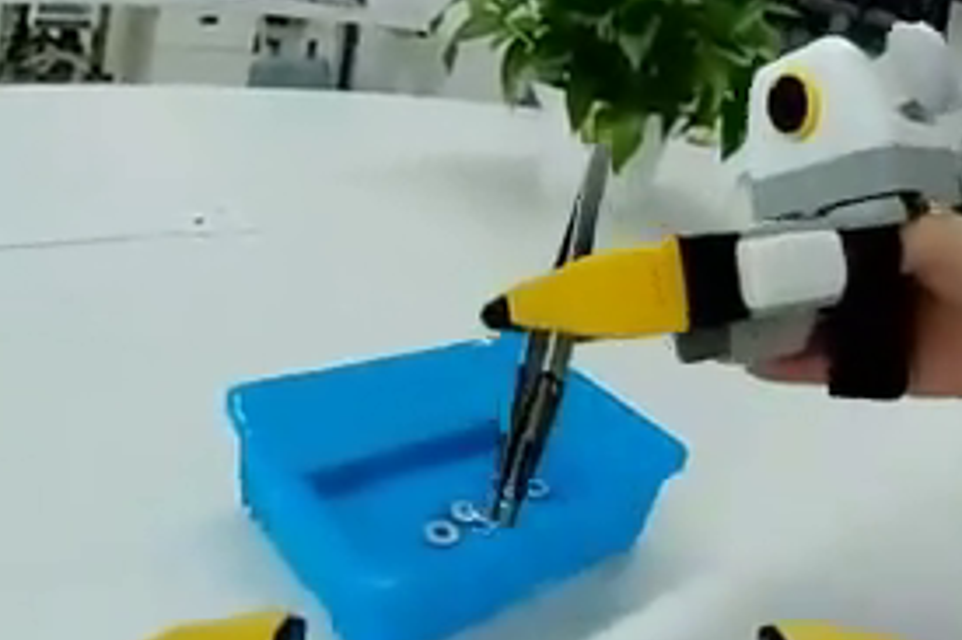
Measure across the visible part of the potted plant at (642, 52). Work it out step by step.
True size ≈ 30.8 cm
Endpoints: (503, 75), (772, 31)
Size in pixels = √((772 − 503)² + (75 − 31)²) = 273 px
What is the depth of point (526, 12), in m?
0.765
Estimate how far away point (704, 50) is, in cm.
71.9
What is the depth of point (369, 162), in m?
0.834
